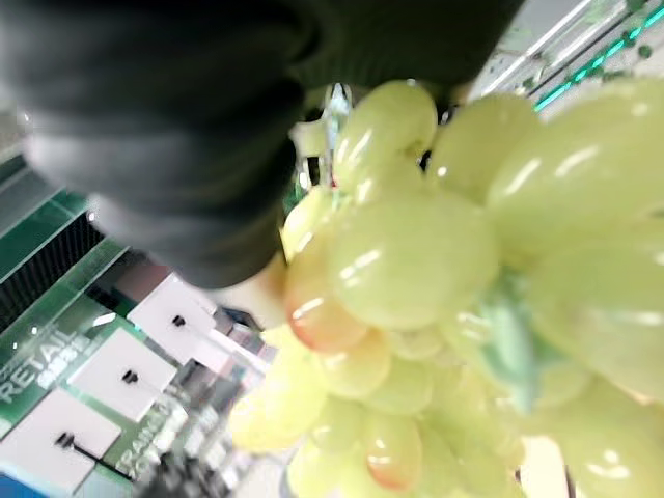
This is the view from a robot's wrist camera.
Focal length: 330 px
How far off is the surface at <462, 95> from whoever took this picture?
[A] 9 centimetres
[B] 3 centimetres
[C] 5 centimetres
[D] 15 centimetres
[A]
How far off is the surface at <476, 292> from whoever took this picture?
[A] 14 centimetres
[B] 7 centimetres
[B]
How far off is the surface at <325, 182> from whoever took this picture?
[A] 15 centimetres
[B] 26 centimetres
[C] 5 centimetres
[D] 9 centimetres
[A]
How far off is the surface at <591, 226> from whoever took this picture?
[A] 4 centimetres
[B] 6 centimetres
[B]
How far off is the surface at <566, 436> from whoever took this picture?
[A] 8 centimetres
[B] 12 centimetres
[A]
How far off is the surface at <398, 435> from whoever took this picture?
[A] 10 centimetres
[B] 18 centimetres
[A]
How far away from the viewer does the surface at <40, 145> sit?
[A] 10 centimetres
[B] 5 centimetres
[B]
